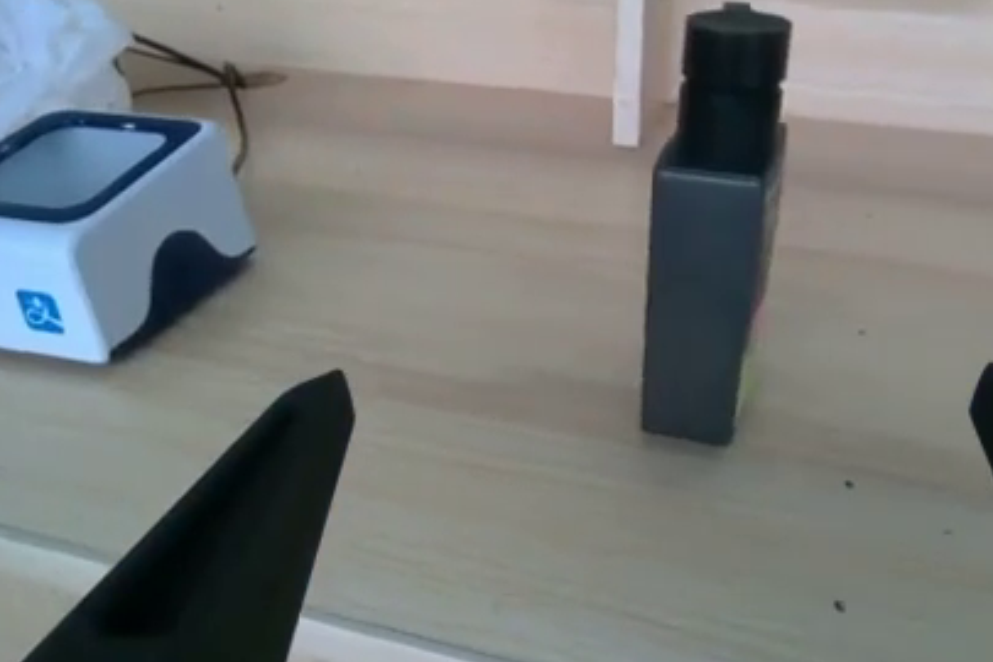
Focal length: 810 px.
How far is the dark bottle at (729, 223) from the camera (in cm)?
23.7
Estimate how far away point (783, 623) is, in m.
0.233
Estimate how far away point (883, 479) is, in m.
0.280
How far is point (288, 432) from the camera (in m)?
0.105
